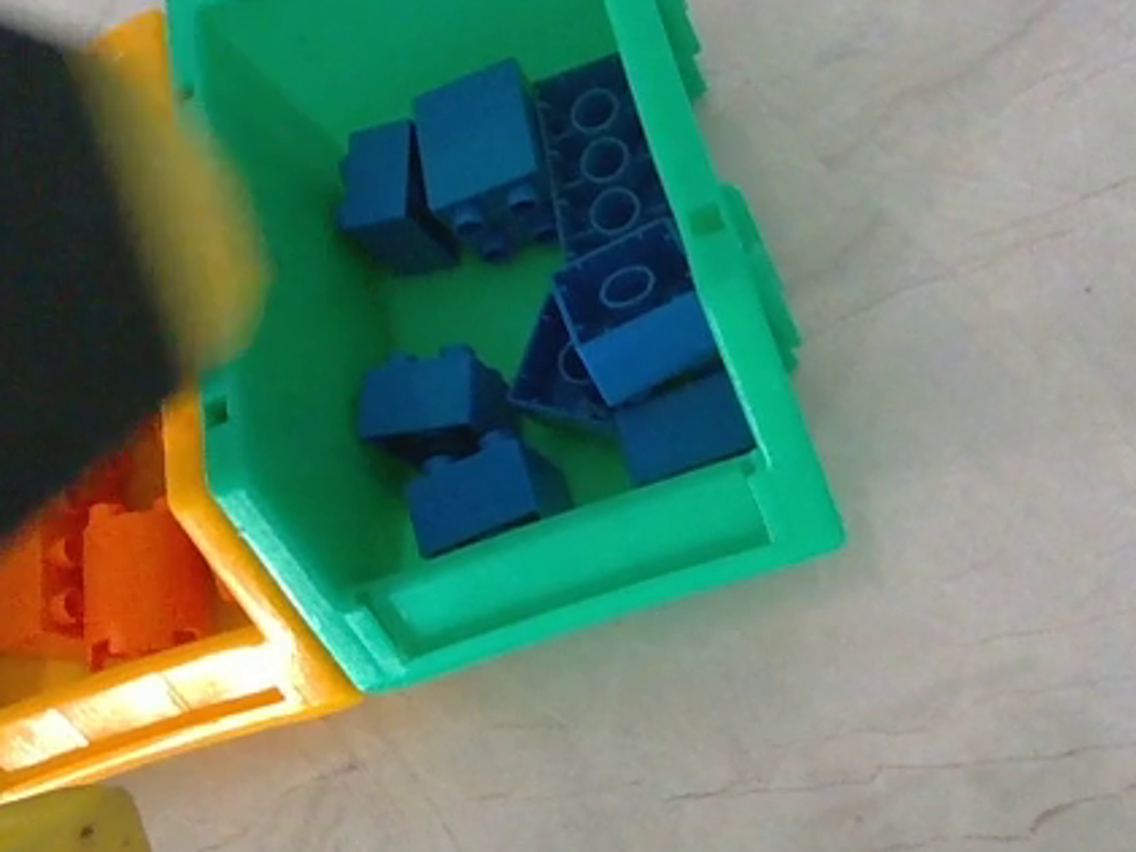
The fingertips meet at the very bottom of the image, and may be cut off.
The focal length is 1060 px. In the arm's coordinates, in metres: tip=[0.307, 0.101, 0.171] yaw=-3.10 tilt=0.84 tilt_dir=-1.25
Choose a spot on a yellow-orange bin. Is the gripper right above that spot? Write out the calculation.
Yellow-orange bin: pixel (128, 721)
Going straight down, the gripper lands at: (886, 818)
Error right in the image ≈ -0.176 m
Error up in the image ≈ 0.024 m
Image right, in the arm's axes = (cos(yaw), sin(yaw)) = (cos(-3.10), sin(-3.10)) = (-0.999, -0.042)
Image up, in the arm's axes = (-sin(yaw), cos(yaw)) = (0.042, -0.999)
Move = error right × image right + error up × image up = -0.176 × (-0.999, -0.042) + 0.024 × (0.042, -0.999) = (0.177, -0.017) m
Target = tip + move = (0.307, 0.101) + (0.177, -0.017) = (0.484, 0.084) m
Length of the move = √(0.177² + (-0.017)²) = 0.178 m
Lined up (within 0.02 m)? 0.178 ≥ 0.02, so no
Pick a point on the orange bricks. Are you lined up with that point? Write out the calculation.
Orange bricks: pixel (93, 572)
Going straight down, the gripper lands at: (886, 818)
Error right in the image ≈ -0.202 m
Error up in the image ≈ 0.064 m
Image right, in the arm's axes = (cos(yaw), sin(yaw)) = (cos(-3.10), sin(-3.10)) = (-0.999, -0.042)
Image up, in the arm's axes = (-sin(yaw), cos(yaw)) = (0.042, -0.999)
Move = error right × image right + error up × image up = -0.202 × (-0.999, -0.042) + 0.064 × (0.042, -0.999) = (0.204, -0.055) m
Target = tip + move = (0.307, 0.101) + (0.204, -0.055) = (0.511, 0.046) m
Length of the move = √(0.204² + (-0.055)²) = 0.211 m
Lined up (within 0.02 m)? 0.211 ≥ 0.02, so no
